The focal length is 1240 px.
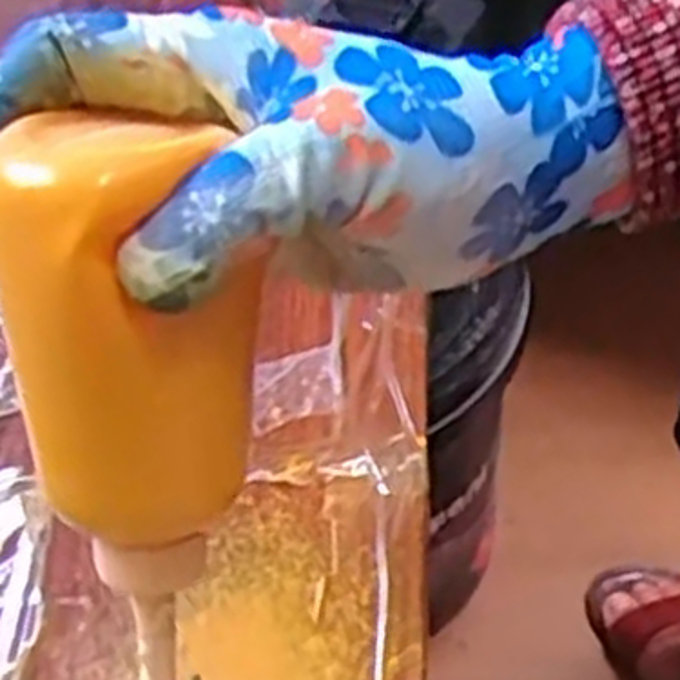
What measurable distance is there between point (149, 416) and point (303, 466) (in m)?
0.194

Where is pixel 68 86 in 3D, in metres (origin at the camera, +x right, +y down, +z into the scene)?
(-0.064, -0.059, 0.312)

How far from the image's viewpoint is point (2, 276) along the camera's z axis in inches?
11.28

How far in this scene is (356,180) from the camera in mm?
289

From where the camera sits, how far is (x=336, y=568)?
1.499 feet

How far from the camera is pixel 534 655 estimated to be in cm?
80.8

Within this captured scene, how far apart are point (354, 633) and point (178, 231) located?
20.6 centimetres

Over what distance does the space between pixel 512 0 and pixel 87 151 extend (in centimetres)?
54.8

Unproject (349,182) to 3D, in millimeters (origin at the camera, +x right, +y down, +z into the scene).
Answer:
(3, -35, 288)

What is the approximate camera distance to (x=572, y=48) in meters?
0.328

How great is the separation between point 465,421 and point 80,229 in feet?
1.311

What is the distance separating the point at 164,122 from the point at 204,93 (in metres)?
0.012

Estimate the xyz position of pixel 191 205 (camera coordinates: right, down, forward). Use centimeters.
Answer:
(-3.2, -2.9, 28.1)

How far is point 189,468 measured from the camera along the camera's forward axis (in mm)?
313

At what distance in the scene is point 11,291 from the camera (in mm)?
286

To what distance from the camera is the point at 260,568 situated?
46.2 cm

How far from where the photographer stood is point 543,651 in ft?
2.662

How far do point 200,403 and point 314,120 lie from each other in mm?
73
